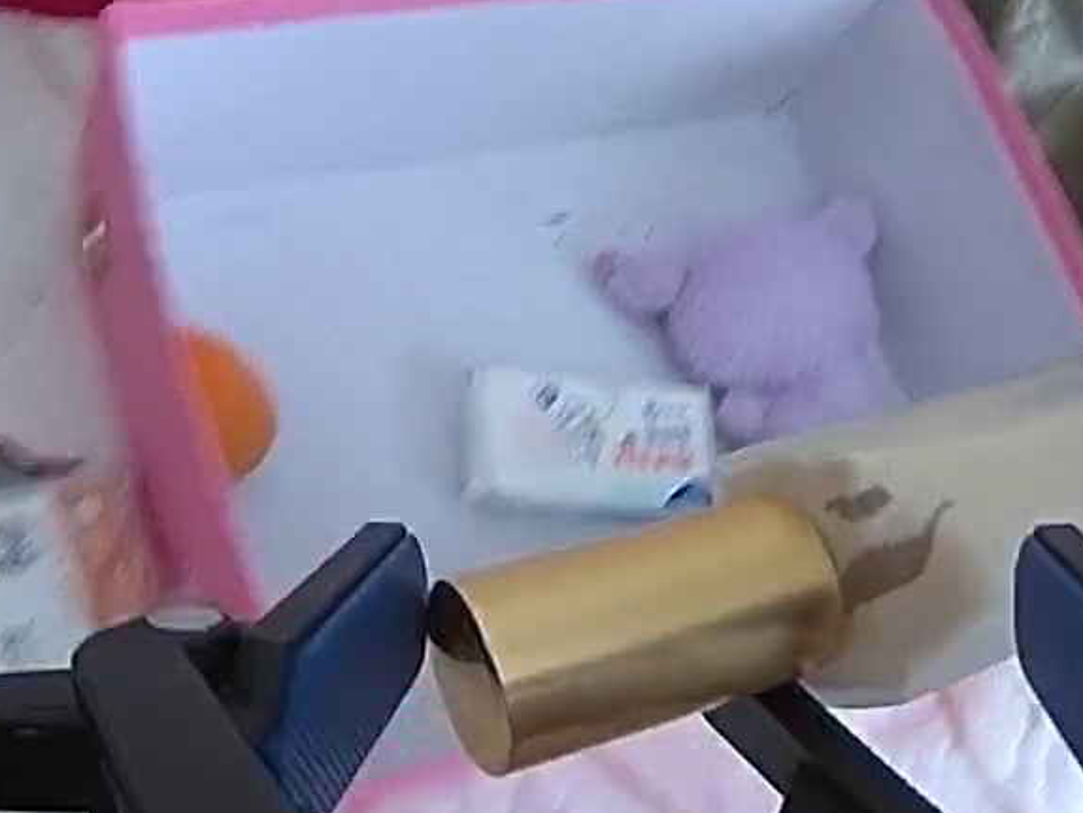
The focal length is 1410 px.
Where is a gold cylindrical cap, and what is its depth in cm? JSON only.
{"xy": [612, 638], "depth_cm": 14.1}
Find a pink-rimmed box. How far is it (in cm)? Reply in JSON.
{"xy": [361, 178], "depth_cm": 46.9}
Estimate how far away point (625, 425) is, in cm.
44.6
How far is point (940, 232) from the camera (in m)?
0.505
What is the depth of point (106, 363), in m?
0.392
